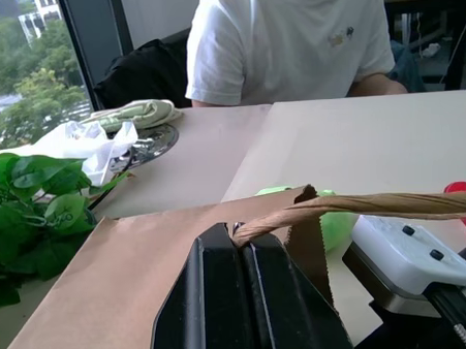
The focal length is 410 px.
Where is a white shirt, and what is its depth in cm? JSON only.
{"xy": [269, 41], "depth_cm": 82.5}
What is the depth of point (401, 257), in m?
0.15
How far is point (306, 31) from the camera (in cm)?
83.2
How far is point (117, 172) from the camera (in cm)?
55.6
